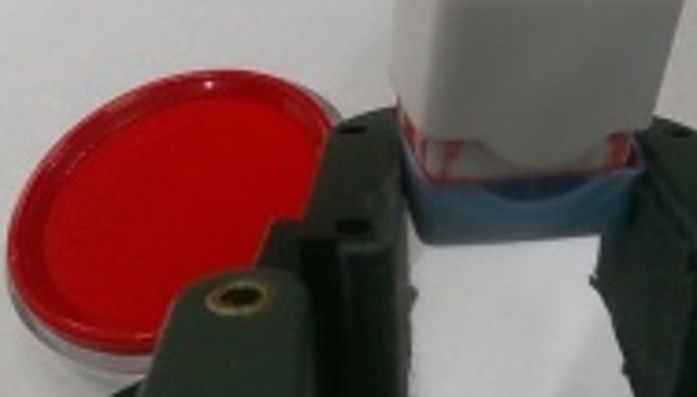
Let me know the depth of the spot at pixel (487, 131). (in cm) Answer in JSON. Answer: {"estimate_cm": 9.2}
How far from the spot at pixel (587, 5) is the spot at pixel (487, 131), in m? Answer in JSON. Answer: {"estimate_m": 0.018}
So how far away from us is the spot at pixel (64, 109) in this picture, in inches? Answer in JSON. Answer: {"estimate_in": 9.1}
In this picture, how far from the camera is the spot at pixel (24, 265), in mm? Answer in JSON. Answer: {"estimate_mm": 176}
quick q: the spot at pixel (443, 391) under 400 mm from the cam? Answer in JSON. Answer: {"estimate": true}
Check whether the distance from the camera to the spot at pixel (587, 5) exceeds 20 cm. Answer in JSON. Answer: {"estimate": false}
